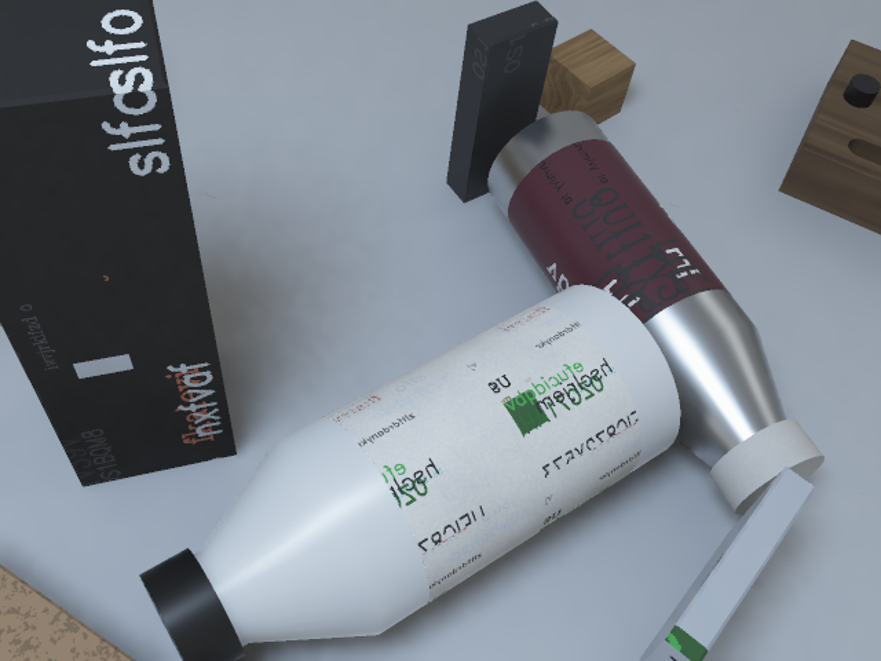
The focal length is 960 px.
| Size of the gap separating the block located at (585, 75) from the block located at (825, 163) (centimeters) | 7.1 |
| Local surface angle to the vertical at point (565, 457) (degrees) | 42 |
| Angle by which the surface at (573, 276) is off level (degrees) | 72 |
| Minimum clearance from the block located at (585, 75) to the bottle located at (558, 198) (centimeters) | 2.7 |
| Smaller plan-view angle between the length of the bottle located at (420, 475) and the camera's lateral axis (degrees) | 34 |
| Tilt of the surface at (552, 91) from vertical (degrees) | 0 |
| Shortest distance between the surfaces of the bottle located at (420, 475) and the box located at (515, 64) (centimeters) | 7.0 |
